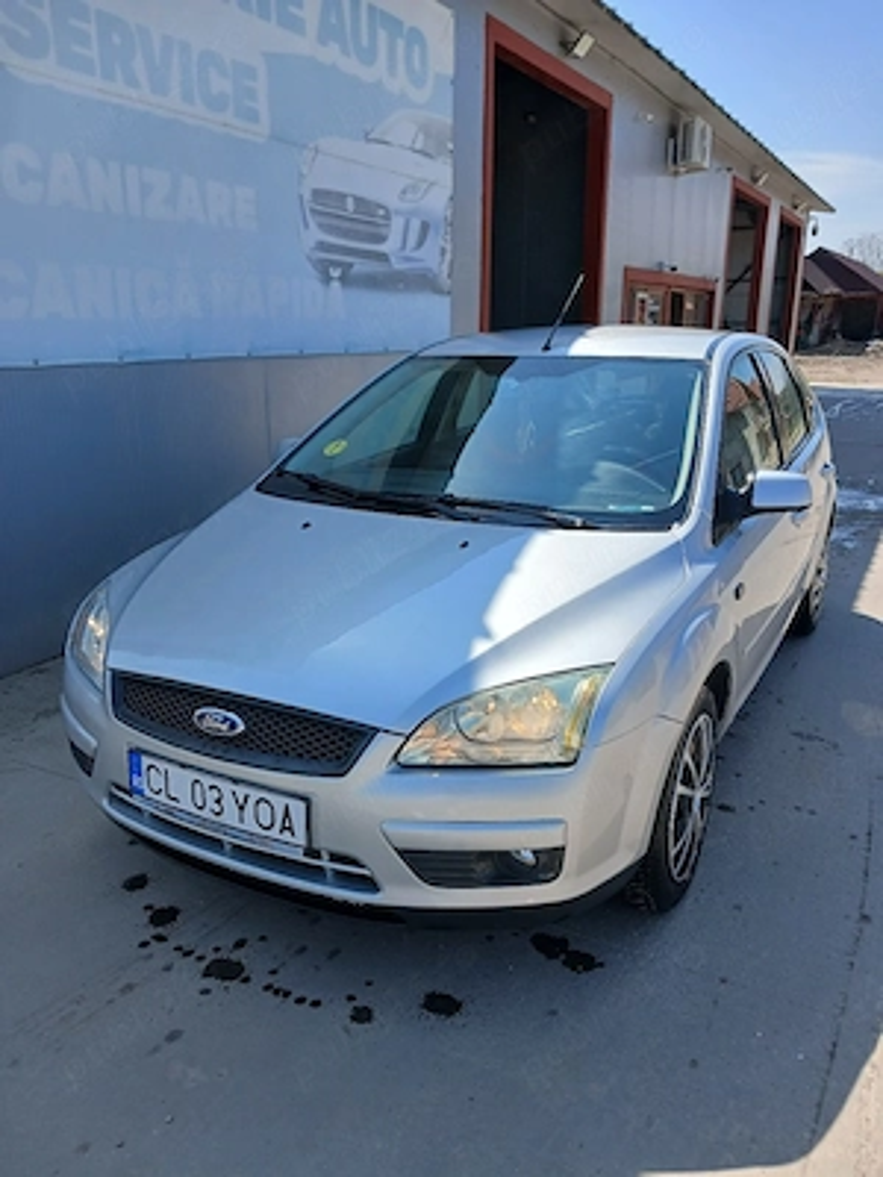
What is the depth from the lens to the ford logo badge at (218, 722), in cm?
203.1
